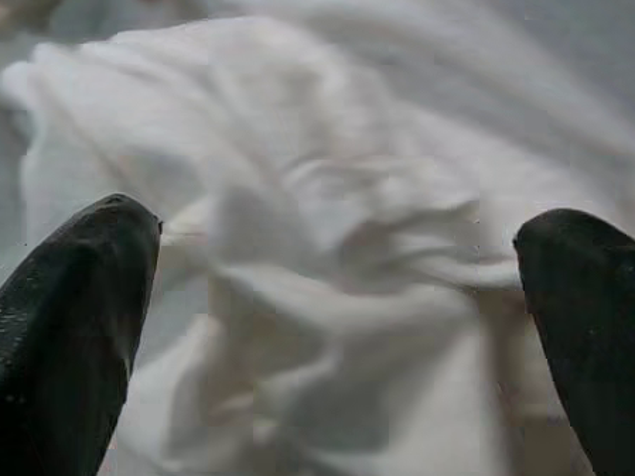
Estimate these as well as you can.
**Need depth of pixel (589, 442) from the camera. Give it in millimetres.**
Roughly 84 mm.

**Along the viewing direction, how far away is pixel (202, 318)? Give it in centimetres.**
I'd say 11.8 cm.

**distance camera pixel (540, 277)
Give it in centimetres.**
It's roughly 9.8 cm from the lens.

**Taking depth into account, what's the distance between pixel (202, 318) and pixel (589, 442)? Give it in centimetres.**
I'd say 7.2 cm.

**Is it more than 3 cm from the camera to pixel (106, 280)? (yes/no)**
yes

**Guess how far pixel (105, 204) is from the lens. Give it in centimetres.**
Estimated at 9.5 cm.

